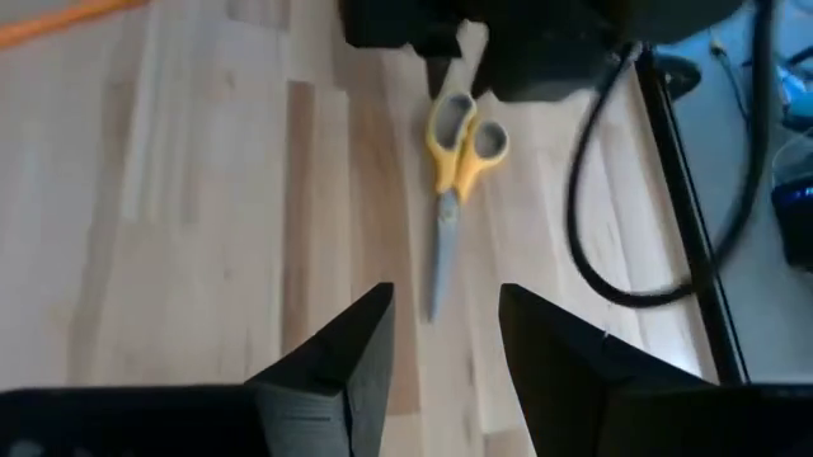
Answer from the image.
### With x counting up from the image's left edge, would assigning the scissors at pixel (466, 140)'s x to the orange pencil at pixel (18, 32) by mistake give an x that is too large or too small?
too large

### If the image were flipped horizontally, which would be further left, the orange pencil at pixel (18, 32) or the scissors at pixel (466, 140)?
the scissors

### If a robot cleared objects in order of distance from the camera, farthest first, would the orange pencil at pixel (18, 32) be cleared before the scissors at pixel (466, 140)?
no

